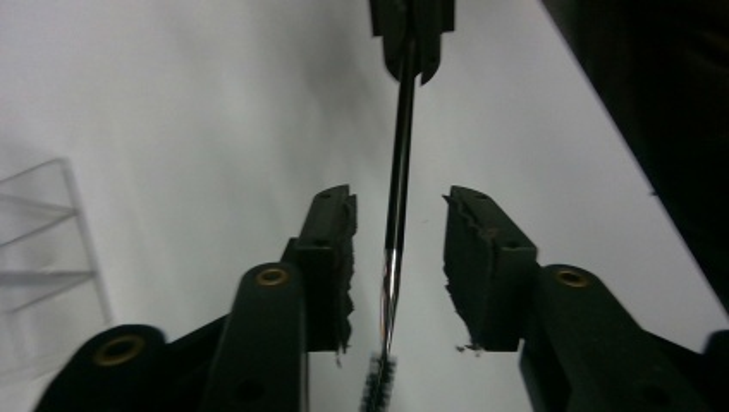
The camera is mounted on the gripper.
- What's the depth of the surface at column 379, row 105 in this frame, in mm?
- 235 mm.
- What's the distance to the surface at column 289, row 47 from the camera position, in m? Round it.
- 0.25 m.
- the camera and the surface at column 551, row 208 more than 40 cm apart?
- No.
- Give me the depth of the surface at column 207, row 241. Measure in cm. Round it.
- 23 cm.
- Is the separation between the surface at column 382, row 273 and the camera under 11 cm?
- No.
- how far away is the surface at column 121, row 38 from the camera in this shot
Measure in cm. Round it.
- 26 cm.
